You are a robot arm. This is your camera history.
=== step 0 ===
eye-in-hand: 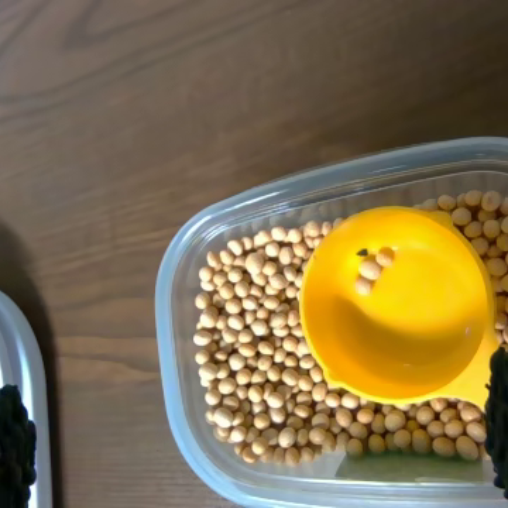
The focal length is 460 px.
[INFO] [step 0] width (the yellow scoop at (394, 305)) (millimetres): 64
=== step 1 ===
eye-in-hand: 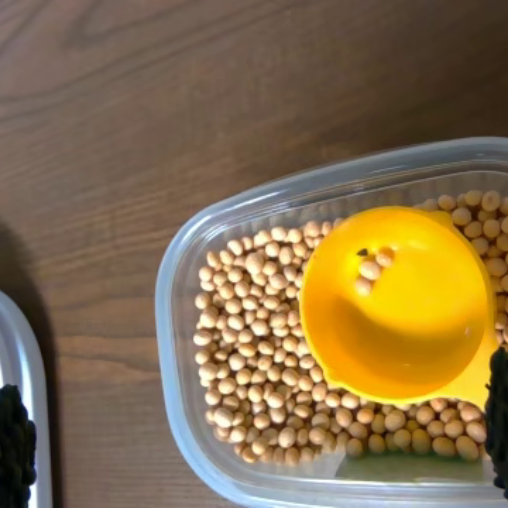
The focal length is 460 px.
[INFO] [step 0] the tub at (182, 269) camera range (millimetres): 191
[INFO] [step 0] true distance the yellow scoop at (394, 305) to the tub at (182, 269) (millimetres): 86
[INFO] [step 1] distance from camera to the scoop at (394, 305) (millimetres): 176
